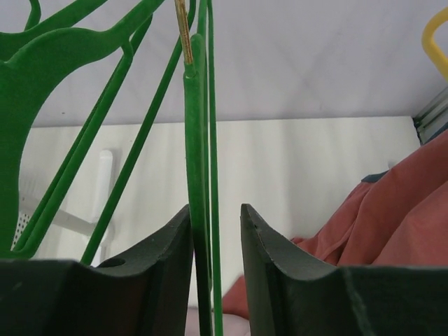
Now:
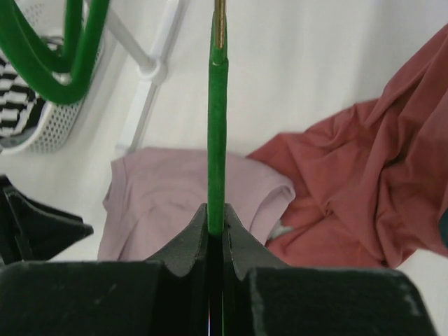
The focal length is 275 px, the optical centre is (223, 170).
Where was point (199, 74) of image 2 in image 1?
[149, 227]
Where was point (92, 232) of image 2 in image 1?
out of view
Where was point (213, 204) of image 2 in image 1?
moved
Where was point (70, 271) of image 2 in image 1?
on the gripper
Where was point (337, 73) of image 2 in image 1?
[272, 208]
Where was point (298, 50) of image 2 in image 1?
[235, 191]
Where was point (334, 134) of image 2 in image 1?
hidden
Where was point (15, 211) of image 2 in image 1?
out of view
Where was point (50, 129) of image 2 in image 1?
out of view
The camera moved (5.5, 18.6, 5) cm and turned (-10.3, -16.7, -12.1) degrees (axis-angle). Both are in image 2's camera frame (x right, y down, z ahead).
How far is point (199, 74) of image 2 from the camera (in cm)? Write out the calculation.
In image 1: (149, 227)
Lens distortion: small
Corrected for the turn = (149, 227) rotated by (10.3, 16.7, 12.1) degrees = (226, 168)
Shift in y = 168 - 74 = 94 px
Pixels from centre = 168 - 170 = -2 px
Depth = (focal length * move down - pixels from centre * move ahead) / shift = (275 * 18.6 - (-2) * 5) / 94 = (5115 - (-10)) / 94 = 5125 / 94 = 54.5 cm
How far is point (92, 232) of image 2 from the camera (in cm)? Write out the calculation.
In image 1: out of view, so can't triangulate
Depth: about 38.7 cm
